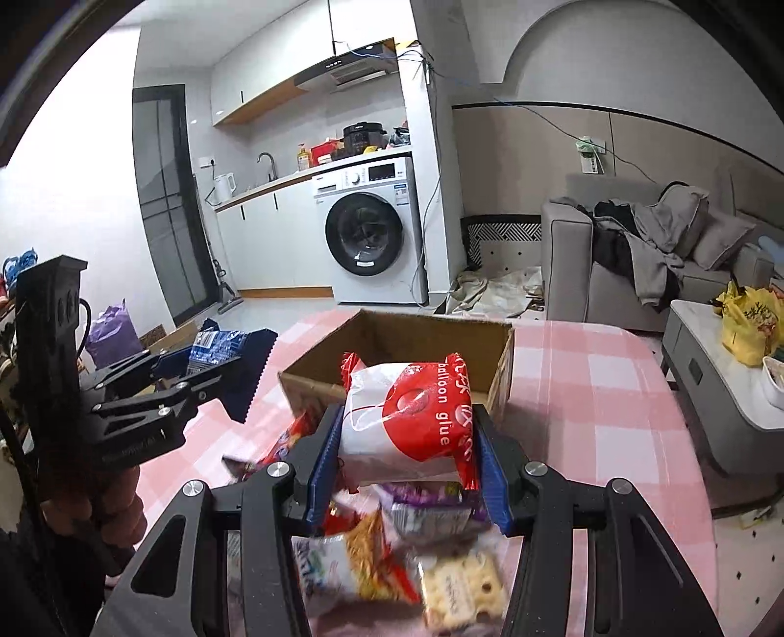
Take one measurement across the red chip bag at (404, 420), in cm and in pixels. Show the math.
Actual size ≈ 4.5 cm
Opposite edges: (343, 420), (472, 421)
Size in the image = sqrt((472 - 343)^2 + (421 - 420)^2) = 129 px
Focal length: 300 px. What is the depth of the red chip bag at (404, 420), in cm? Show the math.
Distance = focal length * actual size / size in the image = 300 * 4.5 / 129 = 10.5 cm
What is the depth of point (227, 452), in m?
0.39
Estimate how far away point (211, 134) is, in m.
2.23
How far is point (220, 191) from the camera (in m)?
2.49
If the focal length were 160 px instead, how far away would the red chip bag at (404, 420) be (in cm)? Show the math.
Distance = focal length * actual size / size in the image = 160 * 4.5 / 129 = 5.6 cm
